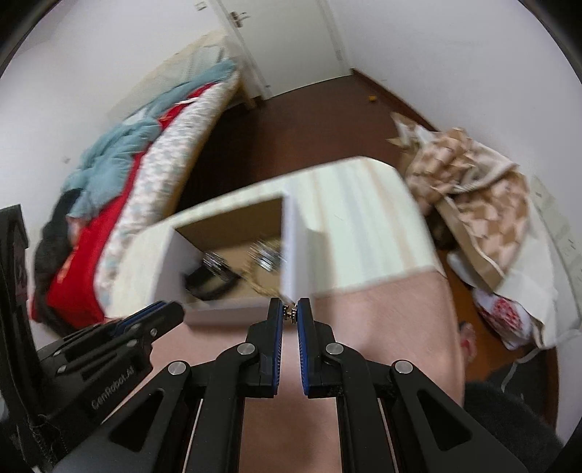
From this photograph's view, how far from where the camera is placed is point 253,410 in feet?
0.614

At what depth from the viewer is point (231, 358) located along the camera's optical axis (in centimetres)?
7.2

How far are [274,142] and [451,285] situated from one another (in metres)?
1.255

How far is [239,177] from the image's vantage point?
1229 millimetres

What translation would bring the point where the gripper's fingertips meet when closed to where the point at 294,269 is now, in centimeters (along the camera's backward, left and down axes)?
(-5.8, -0.3, -1.8)

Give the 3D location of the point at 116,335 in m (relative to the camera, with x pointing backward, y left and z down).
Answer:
(-0.113, 0.121, 0.062)

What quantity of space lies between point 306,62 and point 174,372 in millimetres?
2365

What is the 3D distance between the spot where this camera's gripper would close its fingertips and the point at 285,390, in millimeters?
123

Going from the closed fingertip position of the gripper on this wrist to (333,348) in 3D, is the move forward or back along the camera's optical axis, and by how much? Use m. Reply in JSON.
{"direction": "back", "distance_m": 0.051}

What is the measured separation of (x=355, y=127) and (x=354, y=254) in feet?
3.899

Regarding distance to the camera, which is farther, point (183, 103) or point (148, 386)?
point (183, 103)

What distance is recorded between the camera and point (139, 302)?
33.3cm

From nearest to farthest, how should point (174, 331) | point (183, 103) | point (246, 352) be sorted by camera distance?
point (246, 352)
point (174, 331)
point (183, 103)

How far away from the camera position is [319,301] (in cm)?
23.2

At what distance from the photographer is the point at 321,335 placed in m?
0.091

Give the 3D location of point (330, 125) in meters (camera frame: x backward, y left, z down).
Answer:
(-1.233, -0.252, -0.754)

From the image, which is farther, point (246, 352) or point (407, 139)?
point (407, 139)

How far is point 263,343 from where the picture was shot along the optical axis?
0.086 metres

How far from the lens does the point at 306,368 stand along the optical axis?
0.073 m

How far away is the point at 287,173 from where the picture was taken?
3.611 feet

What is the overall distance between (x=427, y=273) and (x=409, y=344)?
0.075 meters

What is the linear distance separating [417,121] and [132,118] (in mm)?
2440

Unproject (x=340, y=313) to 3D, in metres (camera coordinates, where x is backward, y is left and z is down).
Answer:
(-0.216, -0.051, 0.067)

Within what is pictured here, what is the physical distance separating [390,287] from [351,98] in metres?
1.678

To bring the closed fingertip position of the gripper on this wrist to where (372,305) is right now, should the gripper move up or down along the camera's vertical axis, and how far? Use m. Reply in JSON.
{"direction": "down", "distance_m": 0.021}

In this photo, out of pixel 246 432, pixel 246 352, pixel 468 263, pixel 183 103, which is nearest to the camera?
pixel 246 352

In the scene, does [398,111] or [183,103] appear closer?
[183,103]
